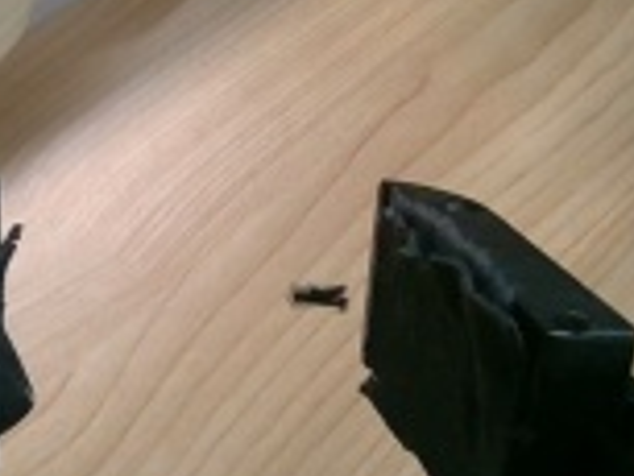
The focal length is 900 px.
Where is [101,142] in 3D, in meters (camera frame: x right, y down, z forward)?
(-0.059, -0.026, 0.242)

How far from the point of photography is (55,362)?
21.3cm

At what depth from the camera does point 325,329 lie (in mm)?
253

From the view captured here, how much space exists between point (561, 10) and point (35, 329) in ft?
0.758

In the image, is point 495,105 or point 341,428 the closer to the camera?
point 341,428

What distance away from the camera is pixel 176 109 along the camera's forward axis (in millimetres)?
258

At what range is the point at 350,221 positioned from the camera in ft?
0.890

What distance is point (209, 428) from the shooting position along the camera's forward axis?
0.740ft

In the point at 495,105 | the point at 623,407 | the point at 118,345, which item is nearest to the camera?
the point at 623,407

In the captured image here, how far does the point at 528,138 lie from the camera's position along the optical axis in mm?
317

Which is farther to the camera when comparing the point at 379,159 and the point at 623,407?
the point at 379,159

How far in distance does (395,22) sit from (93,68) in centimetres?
10.9

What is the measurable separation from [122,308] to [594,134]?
0.600 feet

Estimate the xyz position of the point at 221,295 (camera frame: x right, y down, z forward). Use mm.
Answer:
(-26, 15, 241)

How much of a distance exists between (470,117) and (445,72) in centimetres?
1.7

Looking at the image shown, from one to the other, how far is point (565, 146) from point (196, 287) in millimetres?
146

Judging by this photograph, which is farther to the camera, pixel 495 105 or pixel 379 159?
pixel 495 105

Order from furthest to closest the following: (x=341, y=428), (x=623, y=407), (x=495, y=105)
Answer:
1. (x=495, y=105)
2. (x=341, y=428)
3. (x=623, y=407)

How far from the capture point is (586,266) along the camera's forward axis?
306mm

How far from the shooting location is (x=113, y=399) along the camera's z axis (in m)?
0.216

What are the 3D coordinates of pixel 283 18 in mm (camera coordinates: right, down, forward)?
(-11, -69, 290)

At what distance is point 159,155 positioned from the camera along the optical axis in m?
0.249

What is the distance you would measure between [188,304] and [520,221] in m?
0.117
